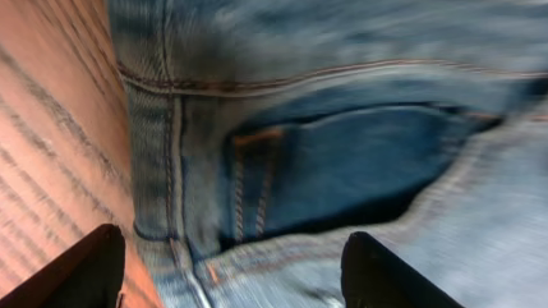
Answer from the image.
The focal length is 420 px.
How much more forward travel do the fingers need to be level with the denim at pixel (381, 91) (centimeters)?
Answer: approx. 3.0 cm
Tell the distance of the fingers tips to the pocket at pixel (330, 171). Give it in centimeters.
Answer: approx. 3.9 cm
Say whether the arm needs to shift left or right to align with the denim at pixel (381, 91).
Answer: right
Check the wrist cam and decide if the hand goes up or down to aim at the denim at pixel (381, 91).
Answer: up
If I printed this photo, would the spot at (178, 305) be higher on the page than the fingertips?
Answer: no
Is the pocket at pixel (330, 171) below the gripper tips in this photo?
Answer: no
